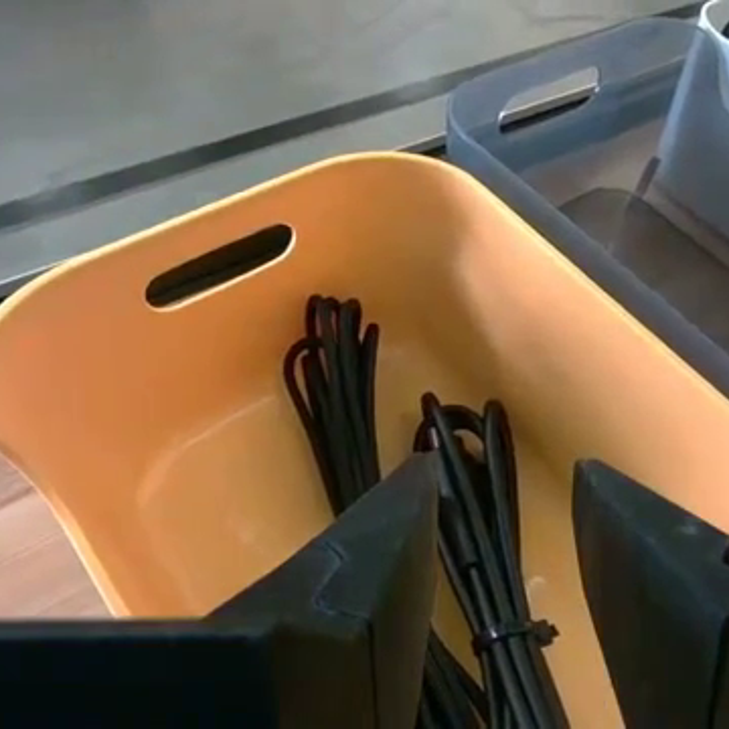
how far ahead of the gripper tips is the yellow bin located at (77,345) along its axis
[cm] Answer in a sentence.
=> Depth-wise, along the approach, the yellow bin located at (77,345) lies in front of the fingers by 7.0 cm.
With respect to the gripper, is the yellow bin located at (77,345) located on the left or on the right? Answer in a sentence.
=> The lateral correction needed for the yellow bin located at (77,345) is to the left.
